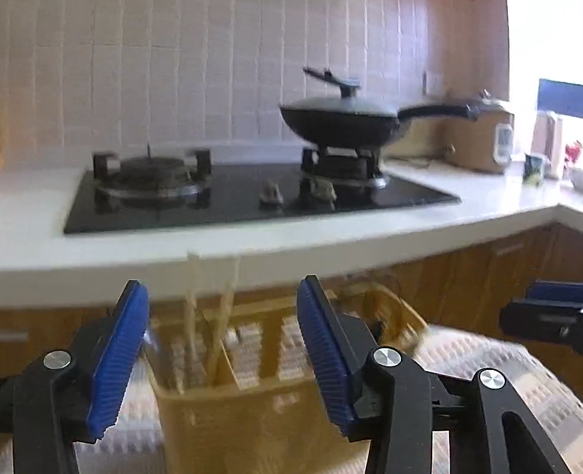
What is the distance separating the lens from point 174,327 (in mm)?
237

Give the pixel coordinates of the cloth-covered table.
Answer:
(545, 409)

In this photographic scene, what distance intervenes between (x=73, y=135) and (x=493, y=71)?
59.98 inches

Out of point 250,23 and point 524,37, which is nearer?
point 250,23

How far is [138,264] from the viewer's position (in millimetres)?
373

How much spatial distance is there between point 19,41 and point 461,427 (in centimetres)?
103.0

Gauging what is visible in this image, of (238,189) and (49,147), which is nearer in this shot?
(238,189)

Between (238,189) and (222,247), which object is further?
(238,189)

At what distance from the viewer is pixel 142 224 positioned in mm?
465

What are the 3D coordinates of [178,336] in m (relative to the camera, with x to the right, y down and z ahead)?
(-0.075, 0.069, 0.239)

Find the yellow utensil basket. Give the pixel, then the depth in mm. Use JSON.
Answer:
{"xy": [255, 436], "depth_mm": 218}

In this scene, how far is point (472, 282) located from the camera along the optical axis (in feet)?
2.376

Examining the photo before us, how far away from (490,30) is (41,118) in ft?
5.345

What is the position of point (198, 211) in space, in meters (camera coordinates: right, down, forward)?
(-0.138, -0.038, 0.539)

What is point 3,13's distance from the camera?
22.69 inches

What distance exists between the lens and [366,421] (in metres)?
0.073

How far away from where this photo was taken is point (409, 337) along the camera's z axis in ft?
0.828

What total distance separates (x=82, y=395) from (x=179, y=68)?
3.090ft

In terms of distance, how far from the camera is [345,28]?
1014 mm
